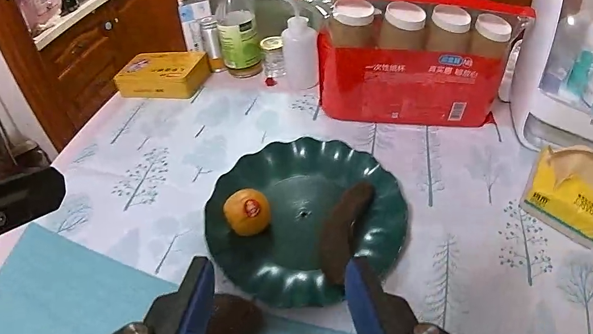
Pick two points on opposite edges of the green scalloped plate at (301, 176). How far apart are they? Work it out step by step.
Real span ≈ 23.8 cm
Edge pixels: (205, 227), (407, 216)
Apparent span = √((407 − 205)² + (227 − 216)²) = 202 px
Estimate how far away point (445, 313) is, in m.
0.32
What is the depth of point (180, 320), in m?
0.08
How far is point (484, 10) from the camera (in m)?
0.36
